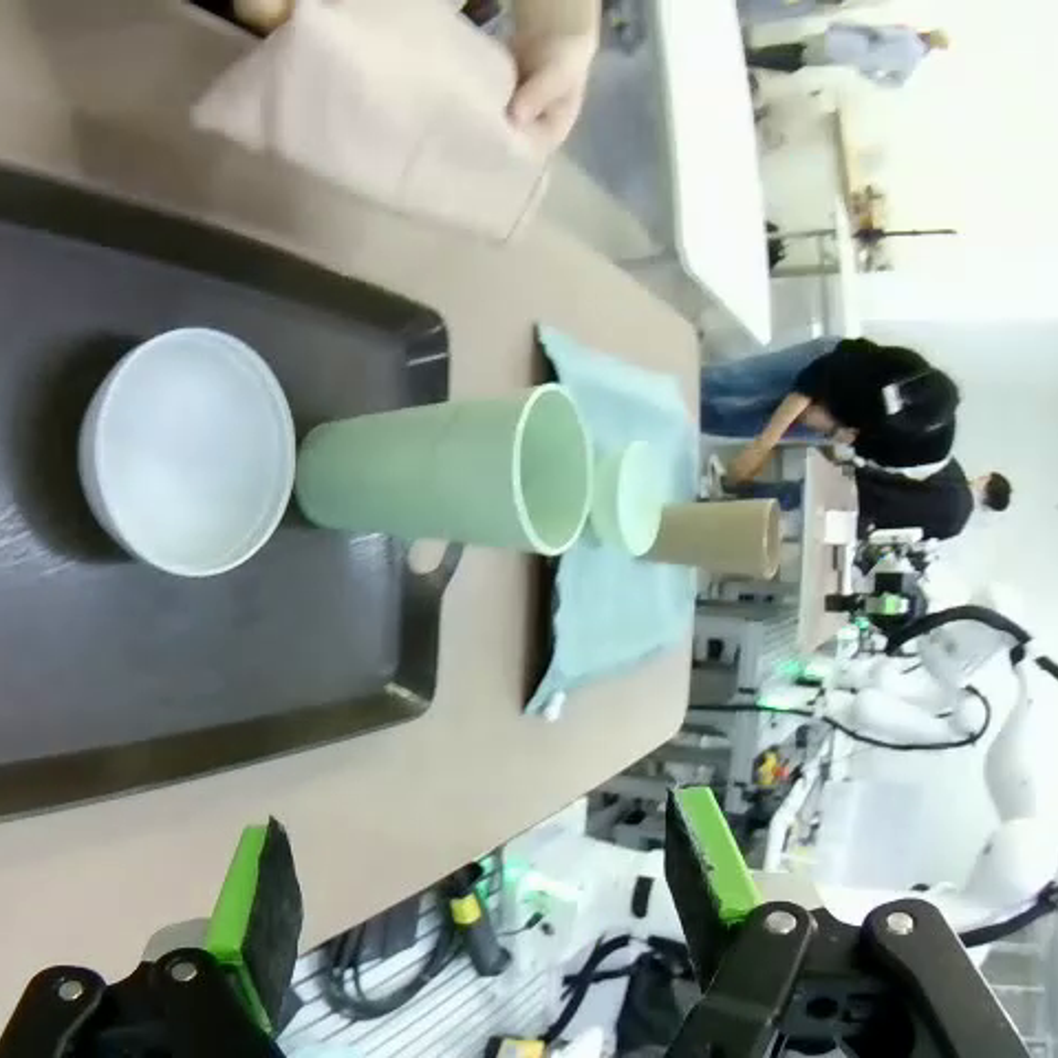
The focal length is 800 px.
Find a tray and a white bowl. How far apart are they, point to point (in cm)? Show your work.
Tray: pixel (36, 671), depth ≈ 36.3 cm
White bowl: pixel (188, 428), depth ≈ 41.6 cm
Difference across the image ≈ 14.1 cm
Depth difference = 41.6 - 36.3 = 5.3 cm
Straight-line distance = sqrt(difference across the image^2 + depth difference^2) = sqrt(14.1^2 + 5.3^2) = 15.1 cm
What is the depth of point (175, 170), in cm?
42.2
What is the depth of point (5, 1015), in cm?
33.4
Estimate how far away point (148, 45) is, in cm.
38.9
